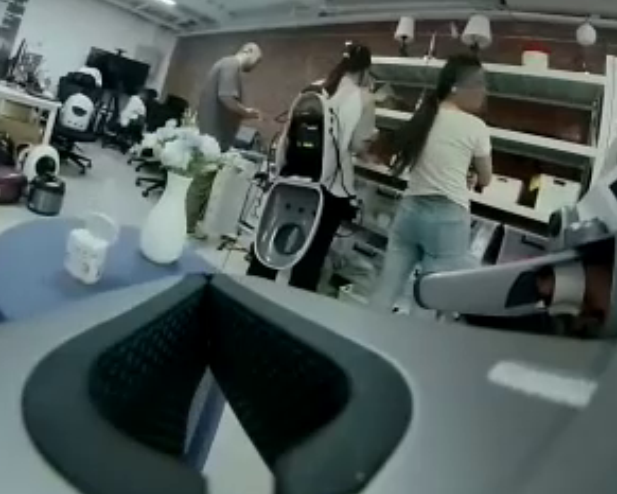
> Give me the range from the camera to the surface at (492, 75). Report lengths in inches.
I'd estimate 79 inches.
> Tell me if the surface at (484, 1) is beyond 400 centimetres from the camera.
no
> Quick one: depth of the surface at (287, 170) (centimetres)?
Approximately 168 centimetres.
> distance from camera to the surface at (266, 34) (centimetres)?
Maybe 378 centimetres.
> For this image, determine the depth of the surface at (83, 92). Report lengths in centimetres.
About 272 centimetres.
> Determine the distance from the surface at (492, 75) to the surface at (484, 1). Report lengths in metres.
I'd say 1.18 metres.
